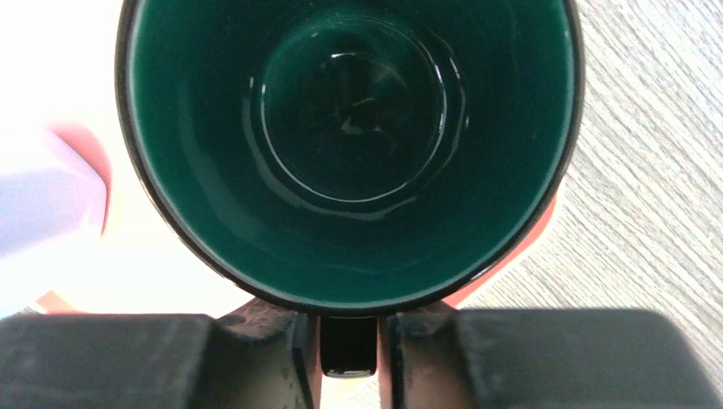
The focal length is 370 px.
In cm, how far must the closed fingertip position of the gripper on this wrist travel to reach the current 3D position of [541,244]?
8.9

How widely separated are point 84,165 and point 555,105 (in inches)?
7.19

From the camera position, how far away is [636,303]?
0.567 feet

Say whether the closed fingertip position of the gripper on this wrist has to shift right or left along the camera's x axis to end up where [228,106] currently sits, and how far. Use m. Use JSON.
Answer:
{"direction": "left", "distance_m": 0.038}

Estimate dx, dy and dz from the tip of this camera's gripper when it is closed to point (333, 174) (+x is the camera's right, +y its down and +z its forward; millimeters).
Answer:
(-7, -32, 2)

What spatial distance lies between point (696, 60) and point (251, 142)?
17.4 centimetres

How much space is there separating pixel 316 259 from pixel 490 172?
0.053 metres

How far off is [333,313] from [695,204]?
174 mm

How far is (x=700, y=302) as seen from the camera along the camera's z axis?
17.0cm

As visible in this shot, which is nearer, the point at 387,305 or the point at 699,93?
the point at 387,305

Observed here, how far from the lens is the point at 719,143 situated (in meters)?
0.150

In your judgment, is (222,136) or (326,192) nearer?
(222,136)

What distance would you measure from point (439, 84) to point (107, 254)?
0.575ft

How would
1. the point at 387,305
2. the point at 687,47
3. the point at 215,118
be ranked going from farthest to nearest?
the point at 687,47 → the point at 215,118 → the point at 387,305

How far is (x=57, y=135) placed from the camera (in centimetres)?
16.6

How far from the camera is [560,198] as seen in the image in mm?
161

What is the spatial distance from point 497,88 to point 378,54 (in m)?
0.054

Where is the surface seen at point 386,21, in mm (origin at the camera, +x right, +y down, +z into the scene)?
(11, -70, 137)

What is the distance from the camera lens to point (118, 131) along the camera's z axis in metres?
0.164

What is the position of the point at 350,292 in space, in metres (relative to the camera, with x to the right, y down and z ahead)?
(-0.001, 0.018, 0.082)

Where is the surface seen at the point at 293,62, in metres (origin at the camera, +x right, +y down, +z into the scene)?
(-0.024, -0.055, 0.139)

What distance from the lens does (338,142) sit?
15.0cm

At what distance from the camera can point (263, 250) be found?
0.091 m

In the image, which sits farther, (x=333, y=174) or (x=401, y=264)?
(x=333, y=174)

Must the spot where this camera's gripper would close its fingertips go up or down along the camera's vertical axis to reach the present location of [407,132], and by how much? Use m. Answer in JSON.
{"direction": "up", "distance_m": 0.049}

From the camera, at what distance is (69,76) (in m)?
0.158

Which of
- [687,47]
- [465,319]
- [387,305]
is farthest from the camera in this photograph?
[687,47]
